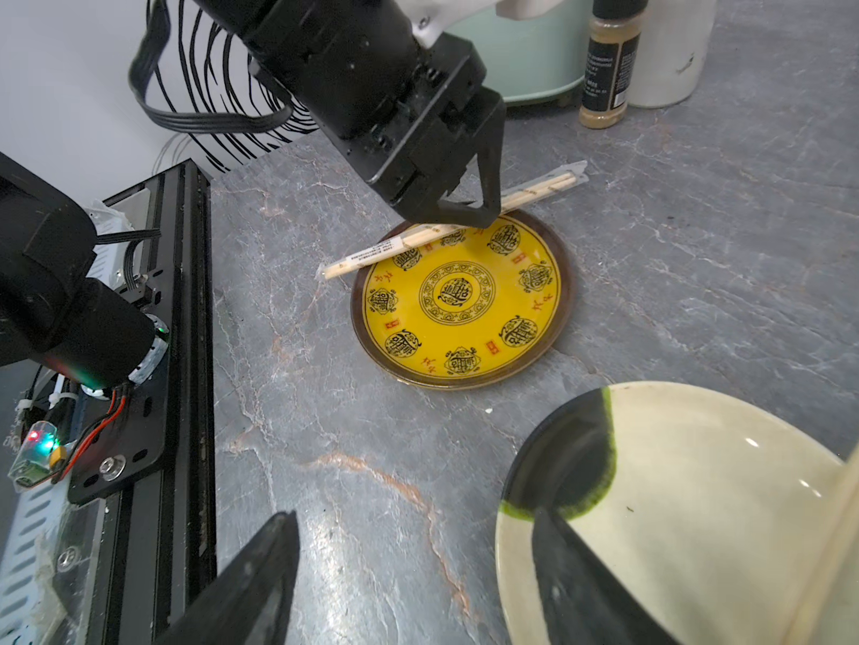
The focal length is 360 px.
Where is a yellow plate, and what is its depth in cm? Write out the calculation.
Position in the image: (460, 335)
Edges: (367, 352), (570, 265)
Size in the image = √((570 − 367)² + (352 − 265)²) = 221 px
True size ≈ 14.3 cm
Depth = focal length × true size / size in the image = 360 × 14.3 / 221 = 23.3 cm
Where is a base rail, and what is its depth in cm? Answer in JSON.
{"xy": [191, 366], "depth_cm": 28.4}
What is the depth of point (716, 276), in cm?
22.2
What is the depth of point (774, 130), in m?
0.274
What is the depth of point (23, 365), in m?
0.331
